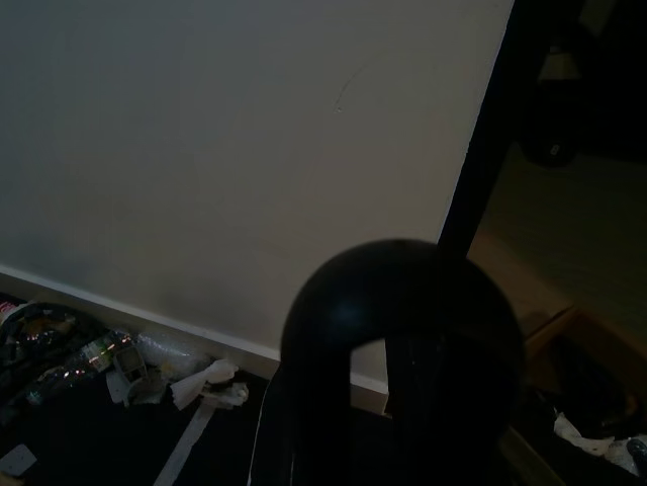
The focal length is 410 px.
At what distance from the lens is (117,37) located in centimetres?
36.2

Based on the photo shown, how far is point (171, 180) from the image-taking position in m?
0.459

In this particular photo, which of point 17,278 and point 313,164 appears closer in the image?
point 313,164

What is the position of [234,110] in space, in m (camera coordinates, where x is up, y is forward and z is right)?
(0.116, 0.374, -0.080)

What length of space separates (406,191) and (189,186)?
0.238 metres

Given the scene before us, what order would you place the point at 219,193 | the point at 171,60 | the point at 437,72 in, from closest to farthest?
1. the point at 437,72
2. the point at 171,60
3. the point at 219,193

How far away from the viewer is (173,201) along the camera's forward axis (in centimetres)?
48.1

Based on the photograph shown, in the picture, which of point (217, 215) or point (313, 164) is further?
point (217, 215)

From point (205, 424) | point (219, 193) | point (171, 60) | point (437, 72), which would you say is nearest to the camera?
point (437, 72)

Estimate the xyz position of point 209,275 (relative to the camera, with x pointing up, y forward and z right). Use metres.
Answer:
(-0.051, 0.559, -0.152)

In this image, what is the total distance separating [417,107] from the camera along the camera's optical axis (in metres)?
0.322

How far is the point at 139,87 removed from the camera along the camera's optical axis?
39.1 cm

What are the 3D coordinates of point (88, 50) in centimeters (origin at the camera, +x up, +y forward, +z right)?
(17.4, 37.9, -21.6)

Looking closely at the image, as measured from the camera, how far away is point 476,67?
28.9cm

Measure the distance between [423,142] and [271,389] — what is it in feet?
0.970

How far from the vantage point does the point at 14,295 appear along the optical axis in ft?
2.542

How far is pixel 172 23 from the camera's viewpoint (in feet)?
1.109

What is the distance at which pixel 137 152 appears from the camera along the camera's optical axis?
44.7 centimetres

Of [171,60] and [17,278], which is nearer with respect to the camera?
[171,60]

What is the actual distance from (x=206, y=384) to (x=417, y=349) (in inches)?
25.53

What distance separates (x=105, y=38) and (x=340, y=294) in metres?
0.412

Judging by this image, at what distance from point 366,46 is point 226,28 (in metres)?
0.114

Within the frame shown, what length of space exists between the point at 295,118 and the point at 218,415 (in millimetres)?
494
